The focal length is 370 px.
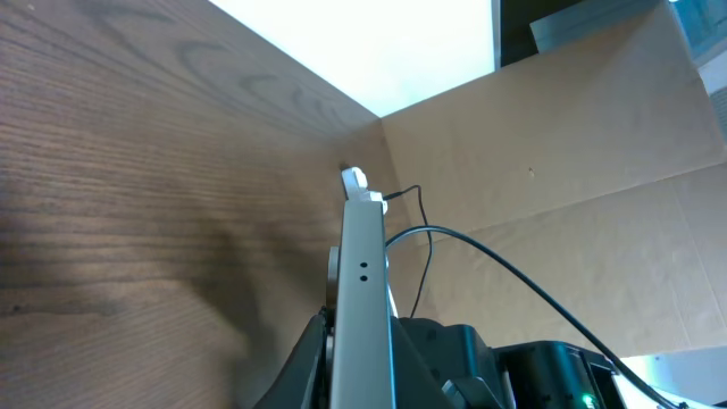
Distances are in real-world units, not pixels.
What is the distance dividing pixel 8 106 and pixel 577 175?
1045 mm

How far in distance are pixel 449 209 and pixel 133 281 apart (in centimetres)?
87.9

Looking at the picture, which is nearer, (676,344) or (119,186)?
(119,186)

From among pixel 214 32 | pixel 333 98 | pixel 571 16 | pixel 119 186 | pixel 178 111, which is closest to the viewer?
pixel 119 186

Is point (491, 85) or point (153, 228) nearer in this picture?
point (153, 228)

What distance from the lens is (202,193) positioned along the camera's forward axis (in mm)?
367

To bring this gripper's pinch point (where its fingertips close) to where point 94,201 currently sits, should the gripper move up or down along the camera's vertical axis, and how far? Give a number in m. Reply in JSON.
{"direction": "up", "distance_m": 0.036}

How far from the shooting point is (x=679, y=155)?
866mm

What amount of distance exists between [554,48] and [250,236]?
0.956 metres

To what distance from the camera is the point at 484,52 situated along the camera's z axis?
89.6cm

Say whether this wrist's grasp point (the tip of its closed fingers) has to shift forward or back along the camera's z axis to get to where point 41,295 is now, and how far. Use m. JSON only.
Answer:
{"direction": "forward", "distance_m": 0.123}

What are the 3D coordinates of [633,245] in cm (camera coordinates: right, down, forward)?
(65.1, 10.0, 89.1)

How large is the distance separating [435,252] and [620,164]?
1.692 ft

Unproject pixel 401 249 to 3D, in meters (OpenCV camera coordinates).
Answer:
(0.090, 0.113, 0.947)

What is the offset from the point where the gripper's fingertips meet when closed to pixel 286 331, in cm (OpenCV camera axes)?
(-9.1, 11.3, 33.2)

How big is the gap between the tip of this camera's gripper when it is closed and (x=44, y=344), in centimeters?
22.6

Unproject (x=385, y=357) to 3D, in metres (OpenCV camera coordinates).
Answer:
(0.004, 0.031, 0.074)

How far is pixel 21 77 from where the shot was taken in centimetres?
24.3

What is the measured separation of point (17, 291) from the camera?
0.684 ft

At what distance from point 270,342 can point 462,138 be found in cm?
82.2

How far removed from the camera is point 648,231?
88.1cm

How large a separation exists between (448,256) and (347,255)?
0.979 meters

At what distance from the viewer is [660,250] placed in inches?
34.31

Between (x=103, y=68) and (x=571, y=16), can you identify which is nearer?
(x=103, y=68)

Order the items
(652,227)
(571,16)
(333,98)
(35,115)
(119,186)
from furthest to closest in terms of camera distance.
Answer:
(571,16), (652,227), (333,98), (119,186), (35,115)

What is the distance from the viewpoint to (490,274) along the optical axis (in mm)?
1000

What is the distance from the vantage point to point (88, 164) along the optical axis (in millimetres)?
268
